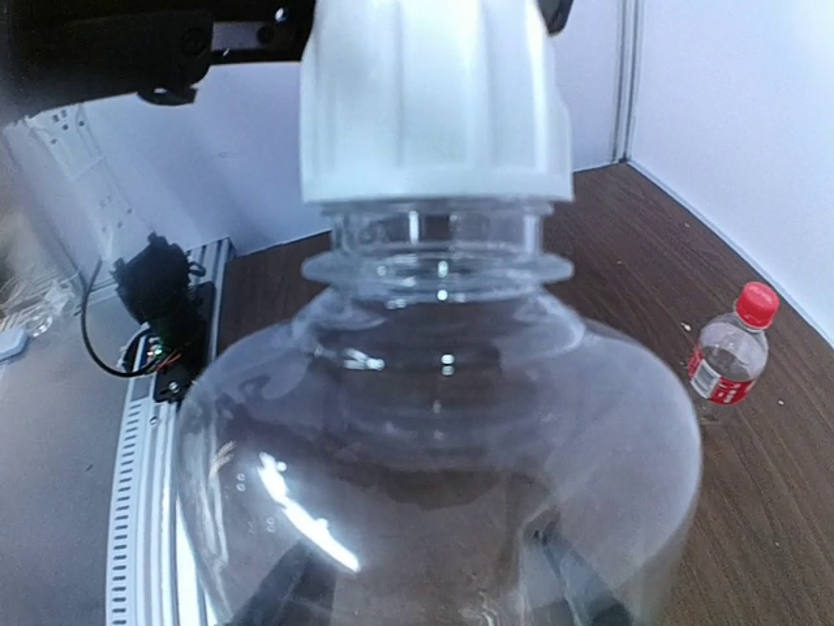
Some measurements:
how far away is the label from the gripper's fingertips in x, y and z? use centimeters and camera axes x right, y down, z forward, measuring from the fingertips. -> (22.8, 0.7, 19.4)
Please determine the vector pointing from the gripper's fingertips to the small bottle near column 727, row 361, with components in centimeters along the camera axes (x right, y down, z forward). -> (22.7, -1.6, 18.4)
